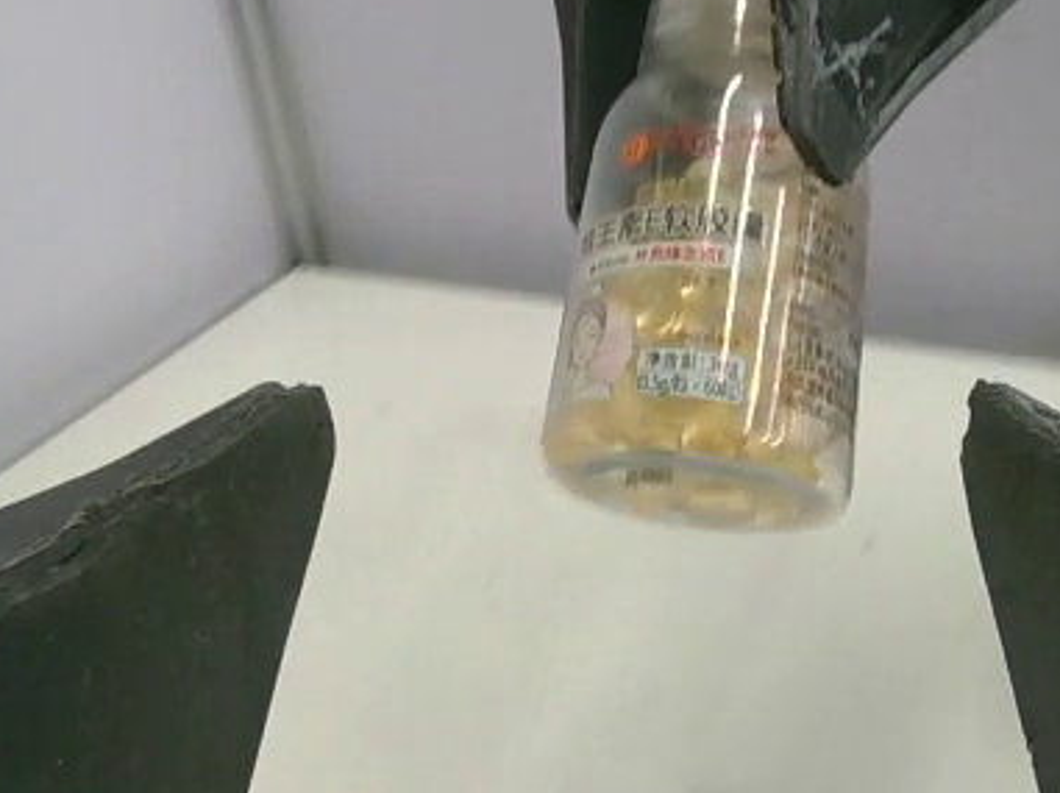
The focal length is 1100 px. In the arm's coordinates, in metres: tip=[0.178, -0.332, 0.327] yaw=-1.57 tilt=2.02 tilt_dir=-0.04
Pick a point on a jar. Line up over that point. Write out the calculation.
Jar: pixel (702, 404)
Spot straight below the gripper: (643, 453)
Offset right in the image ≈ 0.009 m
Offset up in the image ≈ 0.006 m
Image right, in the arm's axes = (cos(yaw), sin(yaw)) = (cos(-1.57), sin(-1.57)) = (0.001, -1.000)
Image up, in the arm's axes = (-sin(yaw), cos(yaw)) = (1.000, 0.001)
Move = offset right · image right + offset up · image up = 0.009 · (0.001, -1.000) + 0.006 · (1.000, 0.001) = (0.006, -0.009) m
Target = tip + move = (0.178, -0.332) + (0.006, -0.009) = (0.184, -0.341) m
Length of the move = √(0.006² + (-0.009)²) = 0.011 m
Lined up to begin with (within 0.02 m)? 0.011 < 0.02, so yes
